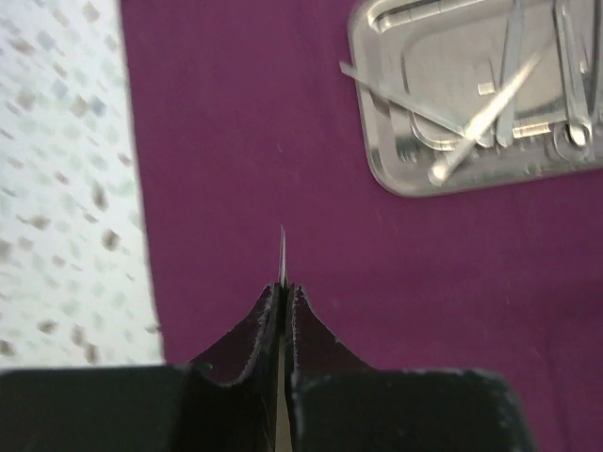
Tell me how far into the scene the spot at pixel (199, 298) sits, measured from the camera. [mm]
326

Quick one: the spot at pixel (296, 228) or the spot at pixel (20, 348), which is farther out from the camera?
spot at pixel (20, 348)

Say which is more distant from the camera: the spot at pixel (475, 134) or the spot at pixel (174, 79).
spot at pixel (174, 79)

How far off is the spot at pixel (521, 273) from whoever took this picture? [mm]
259

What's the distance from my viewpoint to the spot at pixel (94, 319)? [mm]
355

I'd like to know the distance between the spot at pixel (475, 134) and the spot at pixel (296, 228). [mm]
155

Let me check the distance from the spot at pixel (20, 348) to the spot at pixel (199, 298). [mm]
220

